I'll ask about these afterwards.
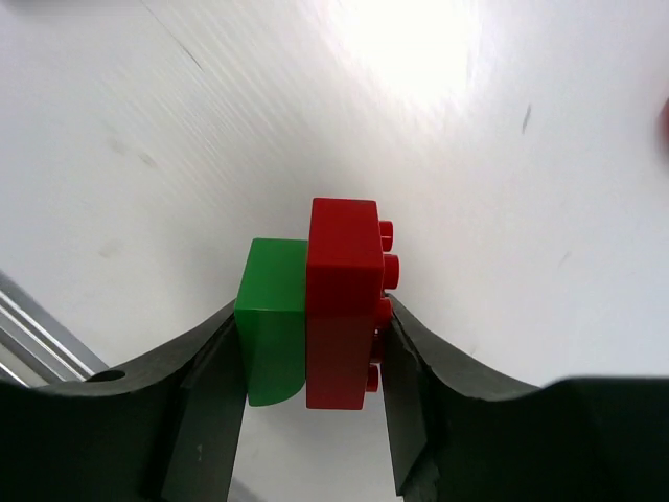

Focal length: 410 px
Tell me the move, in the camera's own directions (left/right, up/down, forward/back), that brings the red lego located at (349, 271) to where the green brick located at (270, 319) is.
left 2 centimeters, down 1 centimeter, forward 1 centimeter
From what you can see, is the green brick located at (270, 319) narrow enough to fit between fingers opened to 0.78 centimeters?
no
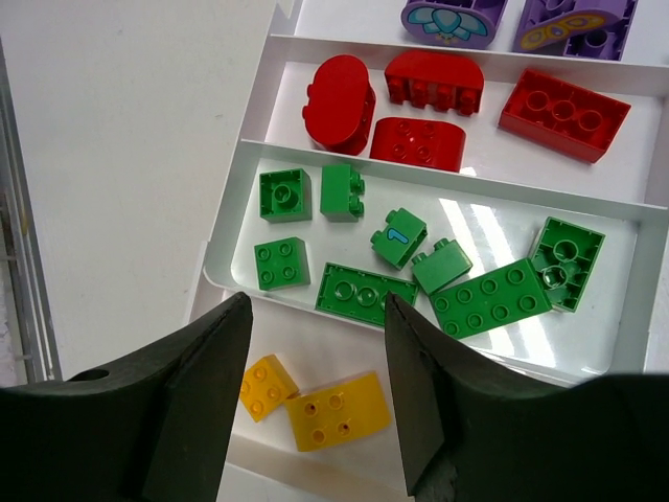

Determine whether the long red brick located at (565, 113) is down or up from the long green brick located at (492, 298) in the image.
up
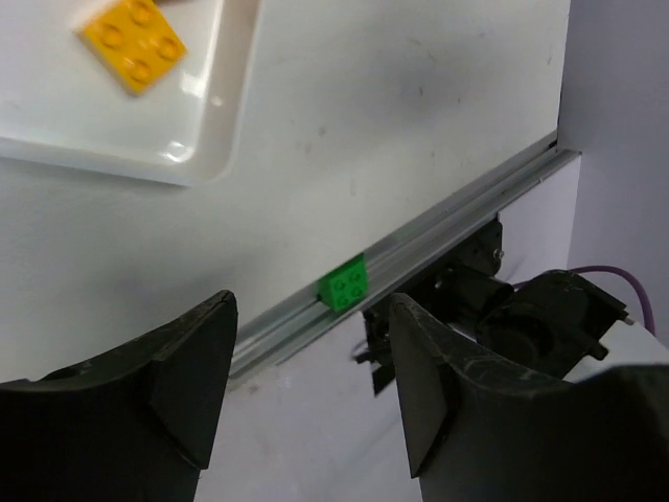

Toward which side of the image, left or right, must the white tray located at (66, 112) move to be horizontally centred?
right
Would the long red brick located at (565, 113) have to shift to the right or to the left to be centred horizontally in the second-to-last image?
left
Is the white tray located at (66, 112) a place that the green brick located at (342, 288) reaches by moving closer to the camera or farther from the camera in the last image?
closer
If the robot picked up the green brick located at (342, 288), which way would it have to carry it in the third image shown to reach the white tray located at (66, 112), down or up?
up
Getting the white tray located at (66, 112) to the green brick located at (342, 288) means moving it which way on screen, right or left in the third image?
right
